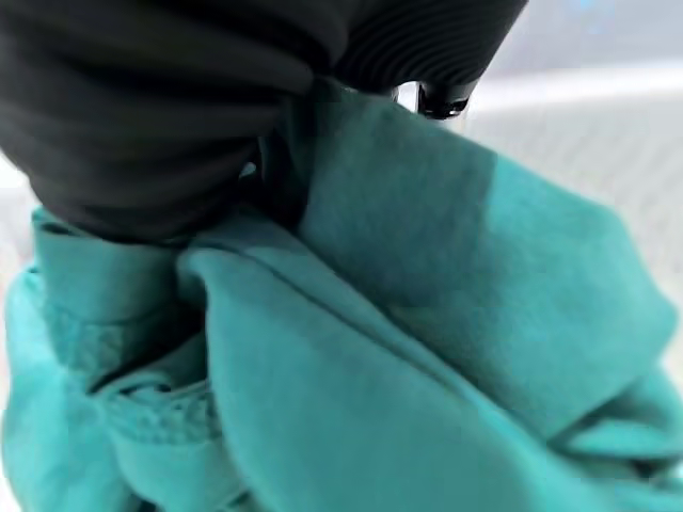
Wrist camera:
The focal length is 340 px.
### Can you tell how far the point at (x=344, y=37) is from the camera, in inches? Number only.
3.0

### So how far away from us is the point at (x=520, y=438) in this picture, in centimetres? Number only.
6.6

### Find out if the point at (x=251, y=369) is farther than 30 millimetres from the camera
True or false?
True

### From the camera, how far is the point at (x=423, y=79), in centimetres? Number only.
10.2

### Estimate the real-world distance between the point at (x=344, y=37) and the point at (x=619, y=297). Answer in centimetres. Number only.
8.0

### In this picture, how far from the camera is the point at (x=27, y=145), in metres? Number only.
0.061

